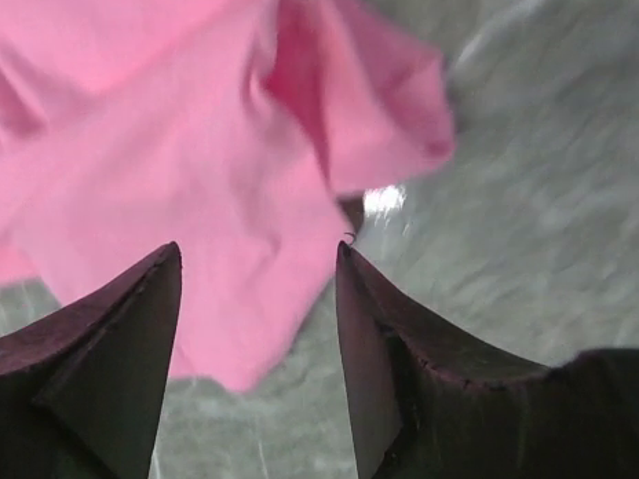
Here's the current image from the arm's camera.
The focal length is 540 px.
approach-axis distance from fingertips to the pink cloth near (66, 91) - 4.3 inches
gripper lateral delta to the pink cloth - 3.6 inches left
